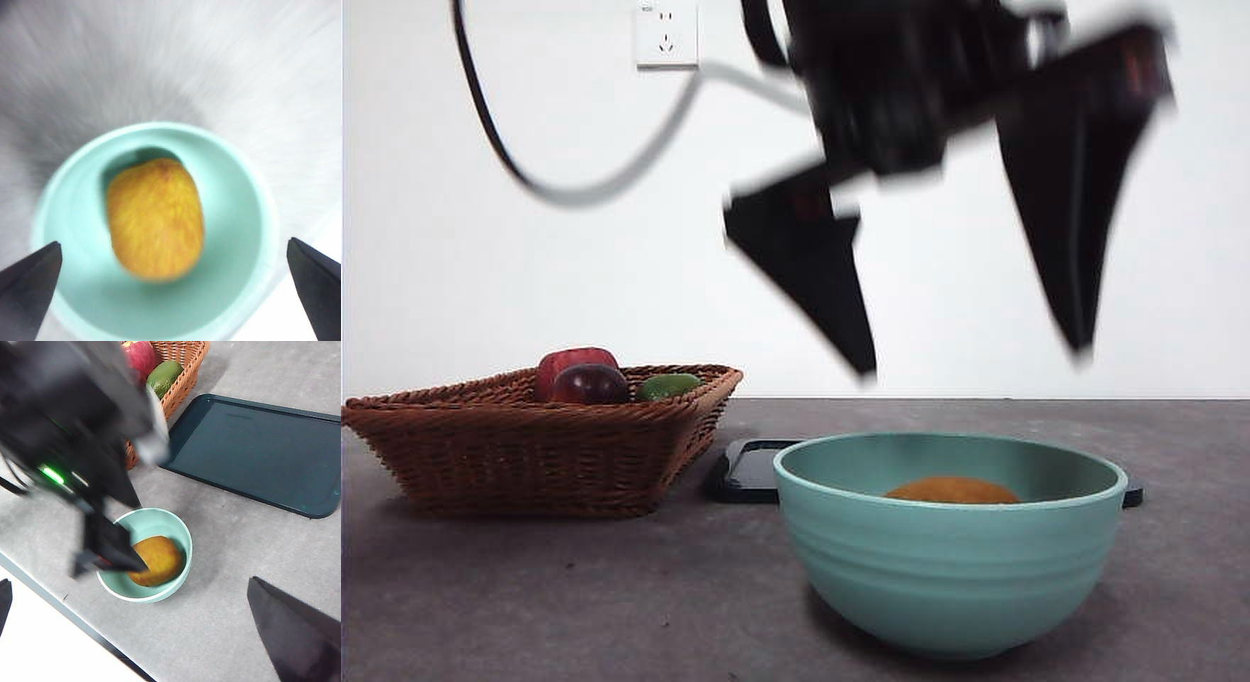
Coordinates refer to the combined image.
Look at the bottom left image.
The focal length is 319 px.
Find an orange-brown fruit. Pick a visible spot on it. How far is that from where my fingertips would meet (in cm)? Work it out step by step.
Where the fingertips would meet: pixel (132, 587), depth ≈ 12.3 cm
Orange-brown fruit: pixel (159, 558), depth ≈ 37.6 cm
Forward = object depth - fingertip depth = 37.6 - 12.3 = 25.3 cm
Right of the fingertips ≈ 3.4 cm
Down from the fingertips ≈ 2.6 cm
Straight-line distance = √(forward² + right² + down²) = √(25.3² + 3.4² + 2.6²) = 25.7 cm
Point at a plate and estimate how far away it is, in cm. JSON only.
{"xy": [260, 451], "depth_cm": 45.6}
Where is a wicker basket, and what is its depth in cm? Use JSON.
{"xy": [181, 384], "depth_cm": 50.7}
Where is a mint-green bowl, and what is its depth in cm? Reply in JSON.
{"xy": [178, 533], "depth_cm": 40.0}
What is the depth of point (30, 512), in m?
0.553
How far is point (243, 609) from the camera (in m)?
0.357
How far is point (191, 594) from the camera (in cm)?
38.6
